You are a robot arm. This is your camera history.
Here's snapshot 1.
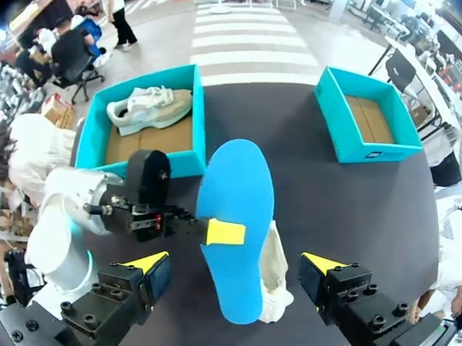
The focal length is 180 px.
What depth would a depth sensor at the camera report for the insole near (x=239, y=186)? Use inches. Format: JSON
{"value_in": 8.1}
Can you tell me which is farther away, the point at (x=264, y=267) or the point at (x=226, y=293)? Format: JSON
{"value": "point at (x=264, y=267)"}
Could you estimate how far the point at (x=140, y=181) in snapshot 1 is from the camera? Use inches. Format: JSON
{"value_in": 7.1}
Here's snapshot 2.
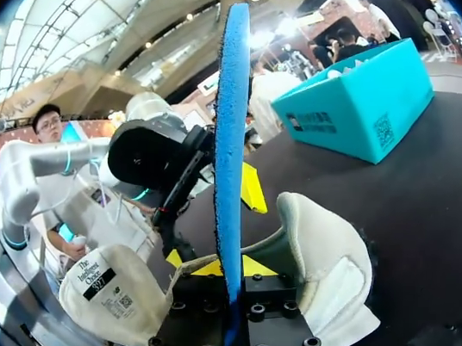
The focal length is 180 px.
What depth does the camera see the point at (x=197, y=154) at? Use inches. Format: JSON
{"value_in": 7.3}
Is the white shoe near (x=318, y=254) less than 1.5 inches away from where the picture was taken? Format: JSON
{"value": false}
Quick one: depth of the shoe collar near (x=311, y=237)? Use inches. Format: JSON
{"value_in": 3.2}
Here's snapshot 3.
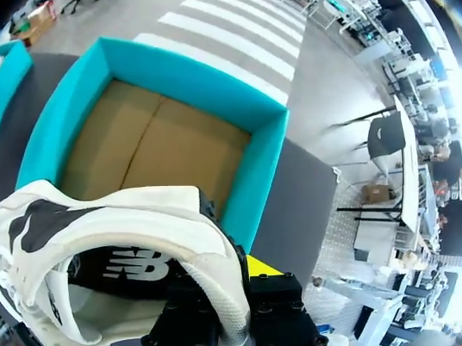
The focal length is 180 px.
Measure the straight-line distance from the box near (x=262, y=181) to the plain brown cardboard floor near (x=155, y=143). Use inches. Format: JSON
{"value_in": 8.6}
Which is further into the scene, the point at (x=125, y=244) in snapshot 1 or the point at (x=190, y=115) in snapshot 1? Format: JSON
{"value": "point at (x=190, y=115) in snapshot 1"}
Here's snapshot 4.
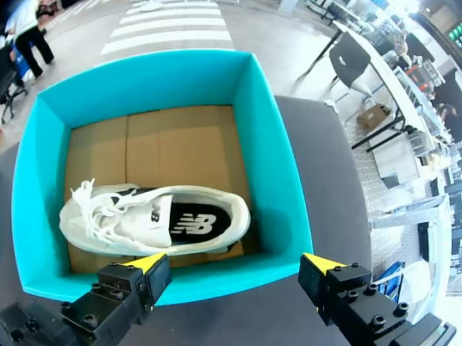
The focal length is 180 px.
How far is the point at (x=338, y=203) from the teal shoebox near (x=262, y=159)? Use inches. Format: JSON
{"value_in": 9.5}
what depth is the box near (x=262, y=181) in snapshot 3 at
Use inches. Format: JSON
{"value_in": 10.4}
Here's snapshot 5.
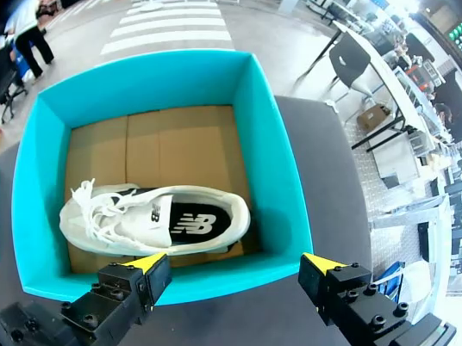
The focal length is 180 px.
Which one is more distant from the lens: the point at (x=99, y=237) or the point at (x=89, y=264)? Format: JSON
{"value": "point at (x=89, y=264)"}
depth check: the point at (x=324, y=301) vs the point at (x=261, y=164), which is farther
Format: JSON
{"value": "point at (x=261, y=164)"}
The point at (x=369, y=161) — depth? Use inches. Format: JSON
{"value_in": 59.8}
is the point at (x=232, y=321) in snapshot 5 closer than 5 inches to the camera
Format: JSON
{"value": false}
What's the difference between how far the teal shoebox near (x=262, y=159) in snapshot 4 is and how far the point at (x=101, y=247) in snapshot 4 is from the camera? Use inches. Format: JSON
{"value_in": 3.3}
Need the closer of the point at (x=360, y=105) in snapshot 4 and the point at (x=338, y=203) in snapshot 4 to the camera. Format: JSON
{"value": "point at (x=338, y=203) in snapshot 4"}
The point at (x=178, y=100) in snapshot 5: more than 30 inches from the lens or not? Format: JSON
{"value": false}
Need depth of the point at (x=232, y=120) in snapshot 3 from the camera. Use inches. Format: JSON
{"value_in": 14.7}
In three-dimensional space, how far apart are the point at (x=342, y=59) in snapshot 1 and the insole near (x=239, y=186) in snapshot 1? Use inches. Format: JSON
{"value_in": 106.6}
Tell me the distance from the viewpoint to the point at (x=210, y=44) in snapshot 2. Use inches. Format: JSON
{"value_in": 211.1}
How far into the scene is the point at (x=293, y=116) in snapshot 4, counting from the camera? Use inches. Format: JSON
{"value_in": 15.7}
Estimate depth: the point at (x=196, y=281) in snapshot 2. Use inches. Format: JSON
{"value_in": 2.9}
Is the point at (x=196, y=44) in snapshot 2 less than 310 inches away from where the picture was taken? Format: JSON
{"value": true}
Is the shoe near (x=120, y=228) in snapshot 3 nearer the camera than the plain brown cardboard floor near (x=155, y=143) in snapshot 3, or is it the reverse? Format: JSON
{"value": "shoe"}
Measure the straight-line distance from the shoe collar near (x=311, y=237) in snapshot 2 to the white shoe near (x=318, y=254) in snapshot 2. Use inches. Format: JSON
{"value_in": 0.4}
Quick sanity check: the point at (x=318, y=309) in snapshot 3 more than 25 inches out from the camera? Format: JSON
{"value": true}
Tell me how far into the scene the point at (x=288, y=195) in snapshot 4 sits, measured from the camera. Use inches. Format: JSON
{"value_in": 7.7}
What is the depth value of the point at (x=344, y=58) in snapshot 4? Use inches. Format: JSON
{"value_in": 40.6}
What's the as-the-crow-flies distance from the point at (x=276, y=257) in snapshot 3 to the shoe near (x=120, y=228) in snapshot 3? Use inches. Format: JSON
{"value_in": 16.2}
